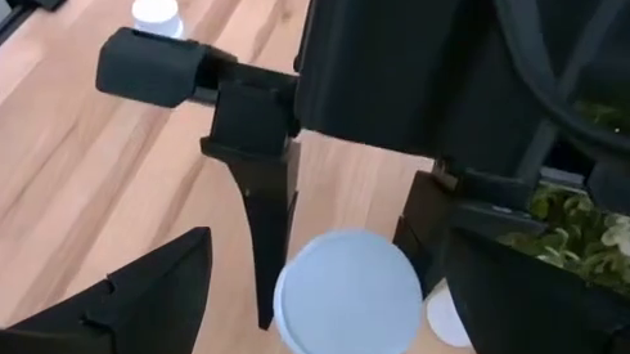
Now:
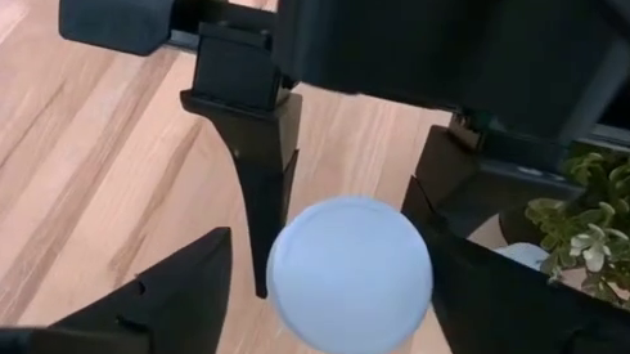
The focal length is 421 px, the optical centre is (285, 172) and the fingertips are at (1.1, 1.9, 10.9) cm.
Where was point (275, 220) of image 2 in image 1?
[280, 254]
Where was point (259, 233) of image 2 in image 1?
[264, 267]
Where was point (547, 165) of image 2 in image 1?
[516, 204]
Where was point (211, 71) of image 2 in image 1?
[227, 121]
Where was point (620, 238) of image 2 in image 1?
[573, 259]
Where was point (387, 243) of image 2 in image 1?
[381, 269]
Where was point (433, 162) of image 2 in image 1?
[418, 203]
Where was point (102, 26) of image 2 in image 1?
[136, 83]
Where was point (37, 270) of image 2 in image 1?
[53, 295]
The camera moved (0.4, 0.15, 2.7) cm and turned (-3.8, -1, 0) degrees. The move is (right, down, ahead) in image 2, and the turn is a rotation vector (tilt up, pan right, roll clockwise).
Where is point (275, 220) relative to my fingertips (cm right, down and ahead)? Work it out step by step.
In image 1: (280, 254)
Lens distortion: small
Without the rotation = (280, 254) rotated by (3.8, 1, 0) degrees = (287, 225)
Parallax in x = 287 - 275 = 12 px
Pixels from centre = 287 - 285 = 2 px
Depth = (focal length · move right - pixels from centre · move ahead) / parallax = (421 · 0.4 - 2 · 2.7) / 12 = (168.4 - 5.4) / 12 = 163 / 12 = 13.6 cm
Right of the camera = (x - centre x) · depth / focal length = (275 - 285) · 13.6 / 421 = -0.3 cm
Down from the camera = (y - centre y) · depth / focal length = (220 - 172) · 13.6 / 421 = 1.6 cm
Offset = (right, down, depth) - fingertips = (-0.3, 1.6, 13.6) - (1.1, 1.9, 10.9) = (-1.4, -0.3, 2.7) cm
Between the fingers? no
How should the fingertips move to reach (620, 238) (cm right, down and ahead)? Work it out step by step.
In image 1: (573, 259)
Lens distortion: small
Without the rotation = (573, 259) rotated by (3.8, 1, 0) degrees = (581, 231)
Parallax in x = 581 - 620 = -39 px
Pixels from centre = 581 - 285 = 296 px
Depth = (focal length · move right - pixels from centre · move ahead) / parallax = (421 · 0.4 - 296 · 2.7) / (-39) = (168.4 - 799.2) / (-39) = -630.8 / (-39) = 16.2 cm
Right of the camera ≈ 13.1 cm
Down from the camera ≈ 2.6 cm
Offset = (right, down, depth) - fingertips = (13.1, 2.6, 16.2) - (1.1, 1.9, 10.9) = (12.0, 0.7, 5.3) cm
Between the fingers? no
